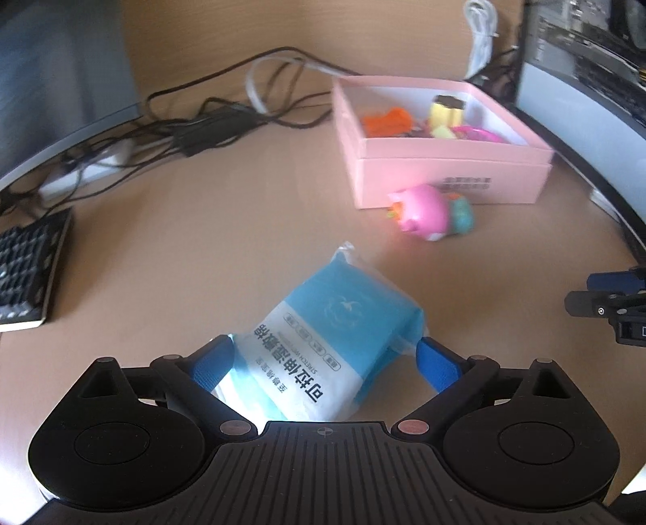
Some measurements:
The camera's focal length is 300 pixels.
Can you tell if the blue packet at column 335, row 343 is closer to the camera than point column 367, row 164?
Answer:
Yes.
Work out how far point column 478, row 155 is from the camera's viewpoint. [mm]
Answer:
214 mm.
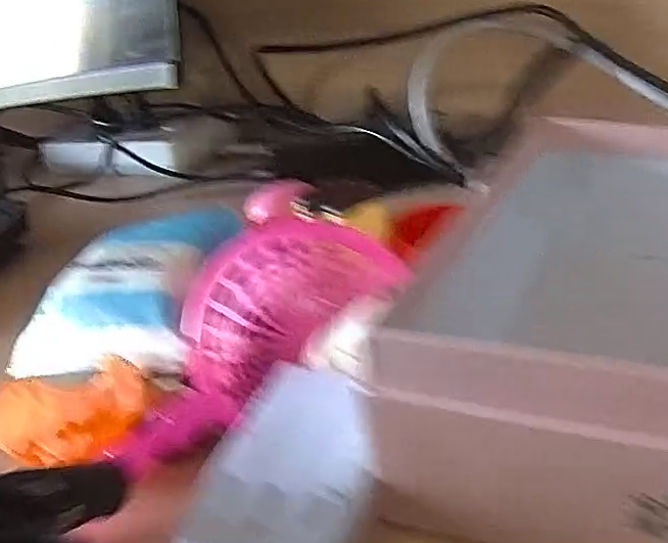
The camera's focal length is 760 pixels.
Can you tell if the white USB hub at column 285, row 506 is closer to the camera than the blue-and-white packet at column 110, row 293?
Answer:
Yes.
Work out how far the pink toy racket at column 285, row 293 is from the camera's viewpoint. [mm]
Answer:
286 mm.
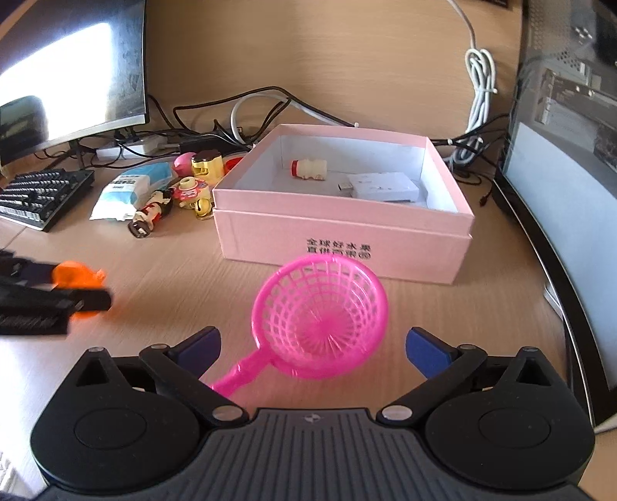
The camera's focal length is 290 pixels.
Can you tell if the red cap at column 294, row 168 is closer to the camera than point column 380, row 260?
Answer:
No.
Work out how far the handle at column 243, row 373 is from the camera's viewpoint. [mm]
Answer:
147 mm.
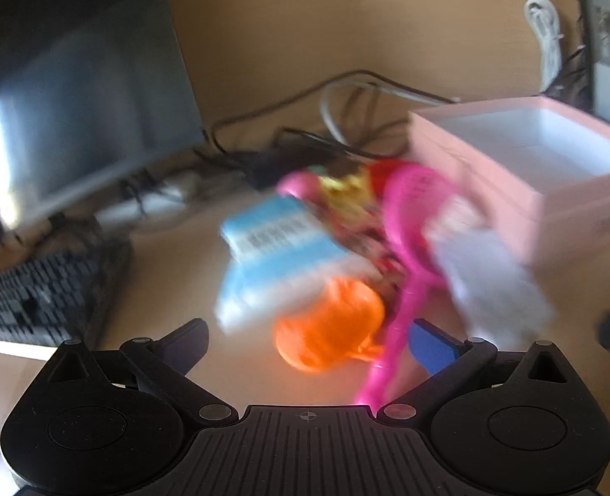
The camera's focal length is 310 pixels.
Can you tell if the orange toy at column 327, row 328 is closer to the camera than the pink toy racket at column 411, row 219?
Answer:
Yes.
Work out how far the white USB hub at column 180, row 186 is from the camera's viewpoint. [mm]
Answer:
387 mm.
